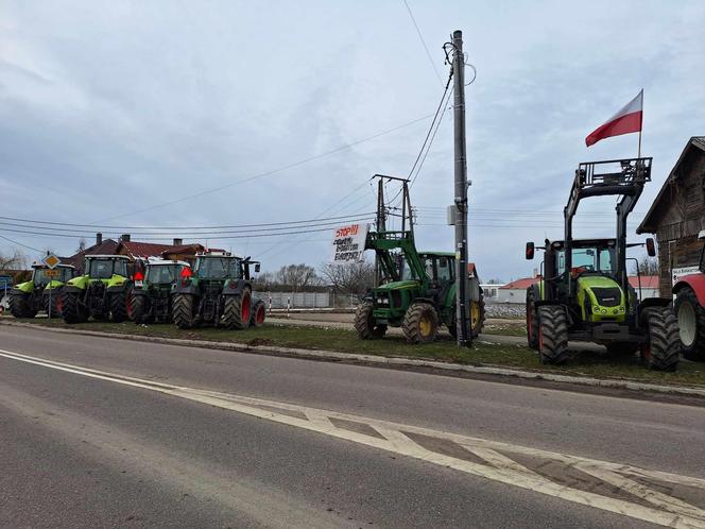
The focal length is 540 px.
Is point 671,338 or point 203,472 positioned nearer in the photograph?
point 203,472

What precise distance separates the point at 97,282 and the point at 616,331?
21.0 m

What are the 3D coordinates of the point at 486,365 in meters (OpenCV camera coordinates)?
(2.60, 1.96, 10.45)

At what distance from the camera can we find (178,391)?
8000 millimetres

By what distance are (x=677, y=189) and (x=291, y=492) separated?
2172cm

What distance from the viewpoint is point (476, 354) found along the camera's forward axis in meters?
11.9

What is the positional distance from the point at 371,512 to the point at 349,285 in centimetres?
7064

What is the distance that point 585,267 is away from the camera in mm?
11625

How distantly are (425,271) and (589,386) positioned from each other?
22.6 ft

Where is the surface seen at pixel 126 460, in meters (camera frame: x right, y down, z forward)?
(-2.06, 1.79, 4.94)

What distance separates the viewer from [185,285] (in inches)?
748

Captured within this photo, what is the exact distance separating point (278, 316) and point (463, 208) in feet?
71.8

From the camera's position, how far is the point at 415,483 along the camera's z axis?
4.33 meters

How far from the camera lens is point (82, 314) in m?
23.0

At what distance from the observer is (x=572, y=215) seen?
11.7 m

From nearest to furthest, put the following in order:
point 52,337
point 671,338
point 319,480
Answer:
point 319,480 < point 671,338 < point 52,337

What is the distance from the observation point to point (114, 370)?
10117 mm

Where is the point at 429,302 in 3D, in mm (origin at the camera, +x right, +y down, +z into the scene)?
(2066, 1012, 14492)

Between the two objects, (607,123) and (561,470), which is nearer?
(561,470)

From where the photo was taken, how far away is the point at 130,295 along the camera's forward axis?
23031mm

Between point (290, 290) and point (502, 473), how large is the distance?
243ft

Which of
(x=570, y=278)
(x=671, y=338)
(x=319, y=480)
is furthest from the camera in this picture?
(x=570, y=278)

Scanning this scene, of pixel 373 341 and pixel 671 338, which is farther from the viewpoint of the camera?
pixel 373 341
